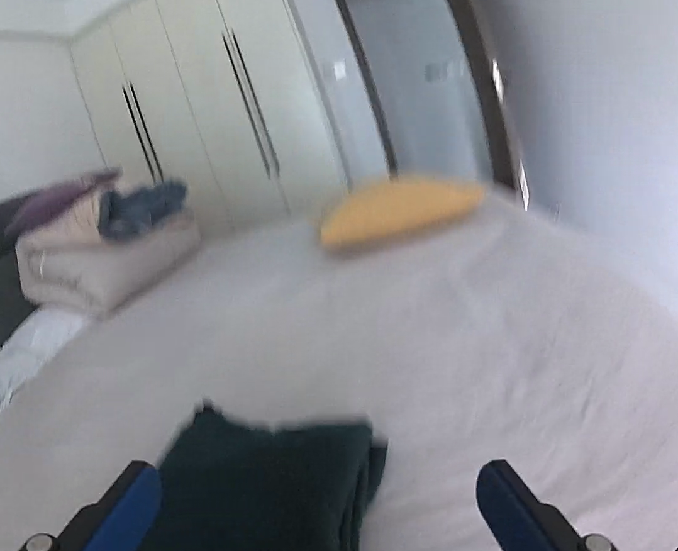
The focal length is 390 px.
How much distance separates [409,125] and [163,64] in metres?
1.86

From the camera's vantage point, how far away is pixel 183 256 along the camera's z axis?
4.855 feet

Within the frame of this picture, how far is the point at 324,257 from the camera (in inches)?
39.36

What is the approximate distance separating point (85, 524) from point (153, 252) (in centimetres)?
141.6

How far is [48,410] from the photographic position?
0.62 meters

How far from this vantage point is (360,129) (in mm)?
2480

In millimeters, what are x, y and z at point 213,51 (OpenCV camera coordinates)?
(-721, -1409, 1997)

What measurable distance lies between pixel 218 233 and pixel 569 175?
2.00 m

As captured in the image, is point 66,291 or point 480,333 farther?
point 66,291

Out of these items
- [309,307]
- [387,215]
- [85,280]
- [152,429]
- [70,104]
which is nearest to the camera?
[152,429]

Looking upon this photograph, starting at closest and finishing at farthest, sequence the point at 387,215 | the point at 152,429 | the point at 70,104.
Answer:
the point at 152,429 → the point at 387,215 → the point at 70,104

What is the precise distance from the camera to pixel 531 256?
67.2cm

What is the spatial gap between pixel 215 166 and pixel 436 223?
5.621 feet

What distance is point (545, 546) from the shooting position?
2.46 inches

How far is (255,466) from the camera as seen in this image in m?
0.31

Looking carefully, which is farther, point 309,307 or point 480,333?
point 309,307

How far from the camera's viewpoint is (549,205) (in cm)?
180.7

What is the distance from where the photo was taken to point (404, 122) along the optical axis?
289.9cm

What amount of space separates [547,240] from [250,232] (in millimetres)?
1261

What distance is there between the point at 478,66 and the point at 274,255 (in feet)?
5.94

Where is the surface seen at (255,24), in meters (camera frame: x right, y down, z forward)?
(-0.468, -1.570, 1.966)

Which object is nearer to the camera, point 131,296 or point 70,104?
point 131,296

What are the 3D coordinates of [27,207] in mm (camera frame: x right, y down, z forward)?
(-1158, -327, 1103)
